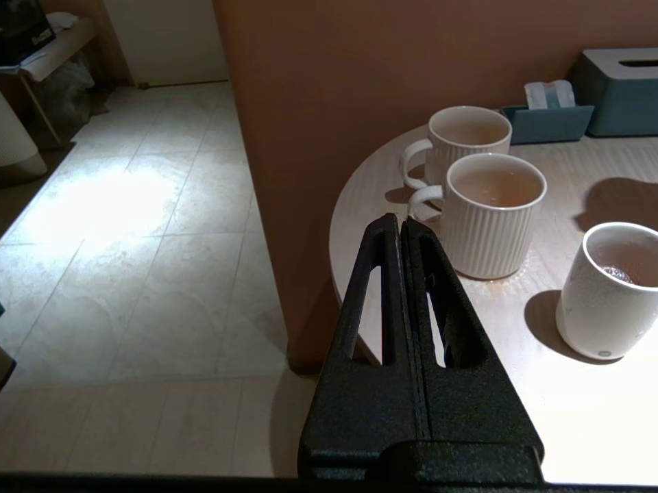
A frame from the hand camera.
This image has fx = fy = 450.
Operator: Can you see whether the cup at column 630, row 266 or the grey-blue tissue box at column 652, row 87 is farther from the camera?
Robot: The grey-blue tissue box
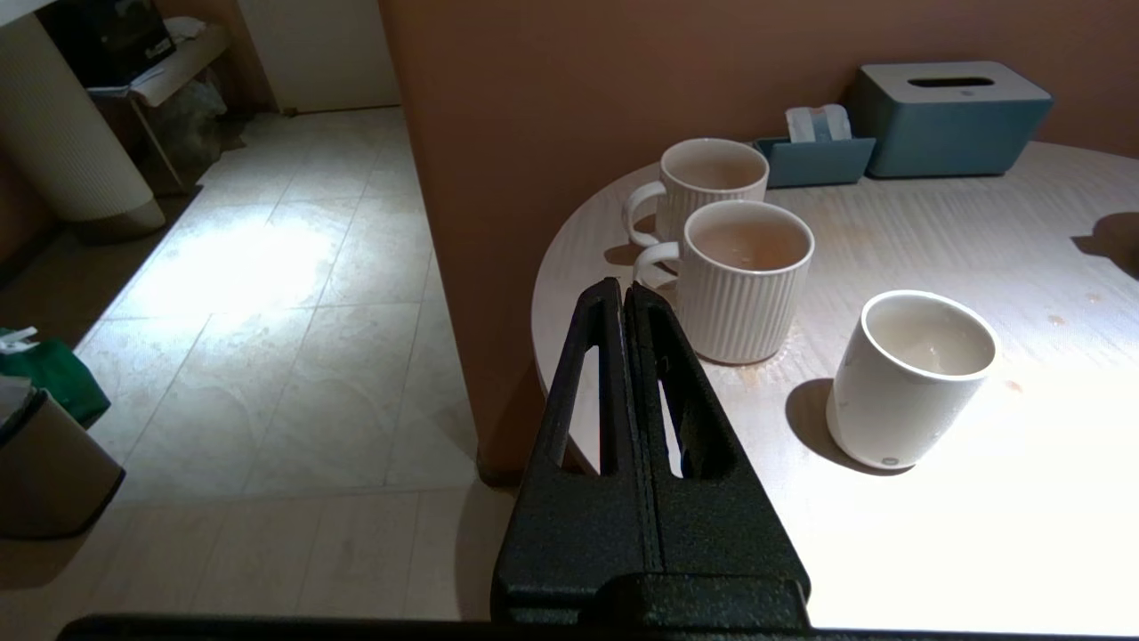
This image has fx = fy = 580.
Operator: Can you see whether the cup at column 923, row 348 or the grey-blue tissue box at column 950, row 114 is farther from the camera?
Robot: The grey-blue tissue box
